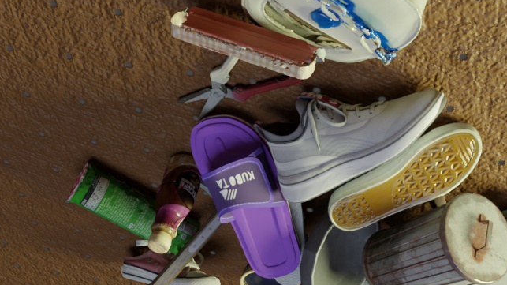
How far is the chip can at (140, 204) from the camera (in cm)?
122.4
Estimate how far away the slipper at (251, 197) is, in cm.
104.4
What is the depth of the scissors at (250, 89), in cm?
97.7
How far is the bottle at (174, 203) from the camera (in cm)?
110.3
